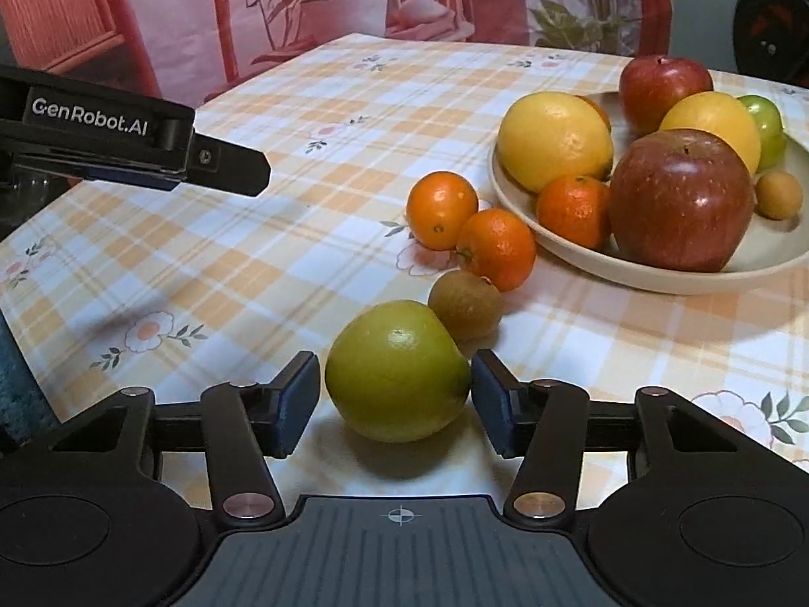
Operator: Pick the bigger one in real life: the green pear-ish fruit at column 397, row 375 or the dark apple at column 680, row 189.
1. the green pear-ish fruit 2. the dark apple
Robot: 2. the dark apple
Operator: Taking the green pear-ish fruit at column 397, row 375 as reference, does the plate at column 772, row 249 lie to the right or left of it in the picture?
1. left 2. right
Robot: 2. right
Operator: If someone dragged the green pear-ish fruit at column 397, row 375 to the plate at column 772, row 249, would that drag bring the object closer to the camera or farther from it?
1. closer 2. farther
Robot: 2. farther
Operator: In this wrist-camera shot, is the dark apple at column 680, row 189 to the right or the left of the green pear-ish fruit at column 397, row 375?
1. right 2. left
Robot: 1. right
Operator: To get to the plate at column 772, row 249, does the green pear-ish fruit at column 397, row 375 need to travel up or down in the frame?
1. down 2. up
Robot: 2. up
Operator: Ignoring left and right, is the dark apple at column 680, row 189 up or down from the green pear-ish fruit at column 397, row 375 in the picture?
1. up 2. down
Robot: 1. up
